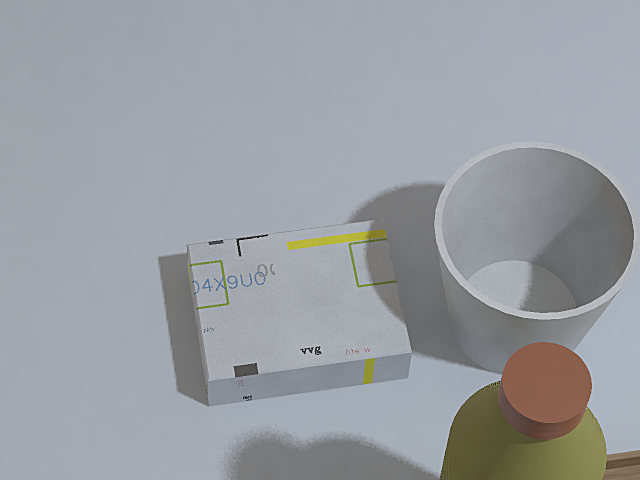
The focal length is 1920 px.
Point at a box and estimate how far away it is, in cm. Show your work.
Pixel: (297, 312)
Edges: (197, 325), (399, 296)
Apparent size = √((399 - 197)² + (325 - 296)²) = 204 px
Physical size ≈ 8.8 cm
Distance = focal length · physical size / apparent size = 1920 · 8.8 / 204 = 82.8 cm
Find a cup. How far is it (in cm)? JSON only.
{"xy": [531, 248], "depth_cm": 85.4}
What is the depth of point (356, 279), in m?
0.83
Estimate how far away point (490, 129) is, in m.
0.90
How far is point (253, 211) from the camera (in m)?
0.88
